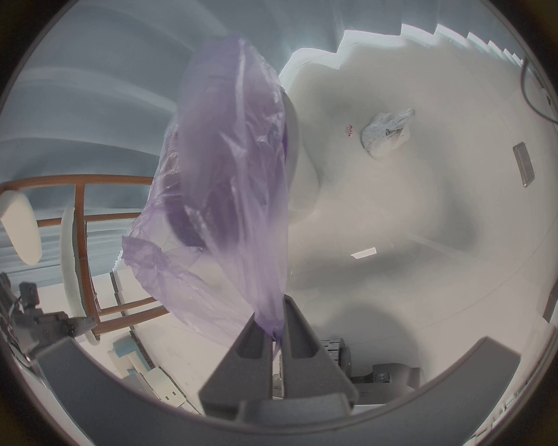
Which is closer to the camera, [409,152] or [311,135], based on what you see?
[409,152]

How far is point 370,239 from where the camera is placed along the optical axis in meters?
0.271

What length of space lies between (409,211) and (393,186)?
0.197ft

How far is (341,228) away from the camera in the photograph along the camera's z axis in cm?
29.4

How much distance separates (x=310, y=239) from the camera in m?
0.319

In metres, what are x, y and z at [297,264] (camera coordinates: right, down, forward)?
(0.044, 0.092, 0.328)

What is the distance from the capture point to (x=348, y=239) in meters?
0.288

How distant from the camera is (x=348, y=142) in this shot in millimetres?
293

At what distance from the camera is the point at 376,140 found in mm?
235

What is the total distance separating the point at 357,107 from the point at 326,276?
0.397 meters

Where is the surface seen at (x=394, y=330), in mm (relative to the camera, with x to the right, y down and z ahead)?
(265, 244, 240)

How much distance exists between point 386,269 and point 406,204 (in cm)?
13.7

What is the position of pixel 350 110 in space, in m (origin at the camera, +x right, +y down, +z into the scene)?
(0.172, -0.269, 0.283)

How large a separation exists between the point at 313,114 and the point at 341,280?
1.316ft

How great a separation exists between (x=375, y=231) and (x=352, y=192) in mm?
92

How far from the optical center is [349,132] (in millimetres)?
291

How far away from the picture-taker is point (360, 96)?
0.868 feet

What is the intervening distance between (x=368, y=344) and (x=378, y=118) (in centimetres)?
50.7

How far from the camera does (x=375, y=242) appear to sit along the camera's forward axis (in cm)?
26.7

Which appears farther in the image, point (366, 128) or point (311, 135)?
point (311, 135)
